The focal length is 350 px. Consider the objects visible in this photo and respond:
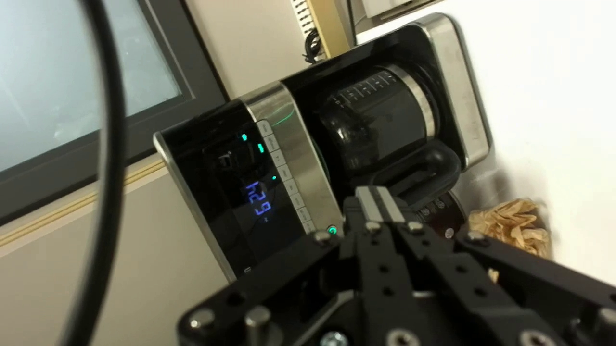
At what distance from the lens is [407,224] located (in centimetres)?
13.3

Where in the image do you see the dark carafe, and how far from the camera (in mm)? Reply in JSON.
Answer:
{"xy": [385, 116], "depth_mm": 403}

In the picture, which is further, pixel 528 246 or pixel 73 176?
pixel 73 176

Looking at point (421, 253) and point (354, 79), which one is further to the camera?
point (354, 79)

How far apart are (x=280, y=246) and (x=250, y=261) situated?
35 millimetres

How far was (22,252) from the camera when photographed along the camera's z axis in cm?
54.0

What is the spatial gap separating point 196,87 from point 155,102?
0.09m

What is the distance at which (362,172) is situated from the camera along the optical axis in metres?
0.41

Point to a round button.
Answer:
(332, 229)

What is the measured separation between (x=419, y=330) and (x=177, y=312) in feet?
2.17

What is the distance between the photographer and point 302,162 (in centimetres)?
36.6

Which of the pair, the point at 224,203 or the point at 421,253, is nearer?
the point at 421,253

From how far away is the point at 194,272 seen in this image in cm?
63.1

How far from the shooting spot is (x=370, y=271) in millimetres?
97

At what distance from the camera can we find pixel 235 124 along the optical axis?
34.0 centimetres

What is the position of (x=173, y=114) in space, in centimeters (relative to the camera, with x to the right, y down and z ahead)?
(-26.7, -11.9, 70.1)

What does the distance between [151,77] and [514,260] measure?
29.11 inches

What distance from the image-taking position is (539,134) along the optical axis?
0.36 metres

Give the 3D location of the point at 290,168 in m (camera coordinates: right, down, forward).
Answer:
(-0.019, -0.005, 0.363)
